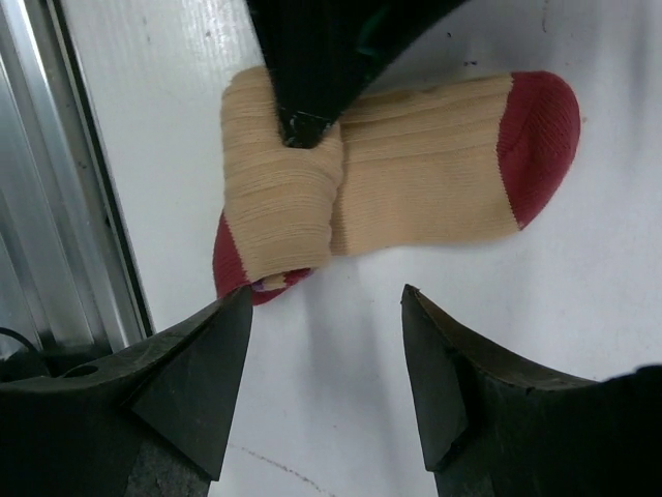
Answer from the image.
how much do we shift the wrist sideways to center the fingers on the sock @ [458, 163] Right: 6.0 centimetres.
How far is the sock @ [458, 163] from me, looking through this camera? 18.8 centimetres.
